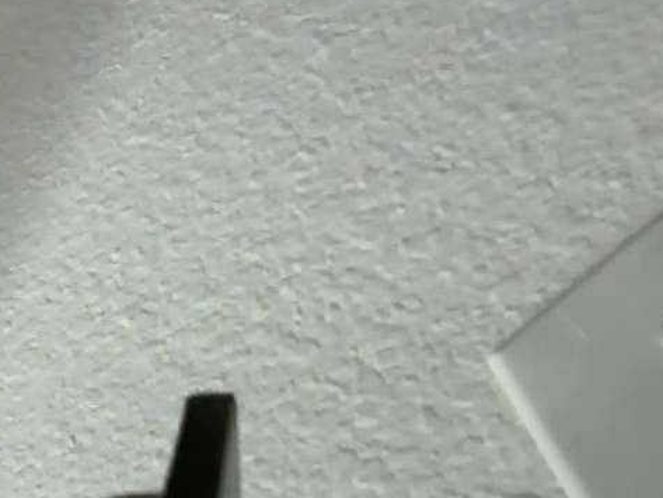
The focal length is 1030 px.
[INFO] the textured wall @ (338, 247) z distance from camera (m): 0.280
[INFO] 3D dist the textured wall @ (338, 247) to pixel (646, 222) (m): 0.088
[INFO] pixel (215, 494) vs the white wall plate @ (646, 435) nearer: pixel (215, 494)
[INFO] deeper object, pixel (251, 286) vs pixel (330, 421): pixel (251, 286)
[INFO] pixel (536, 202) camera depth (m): 0.243
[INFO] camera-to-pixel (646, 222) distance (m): 0.220
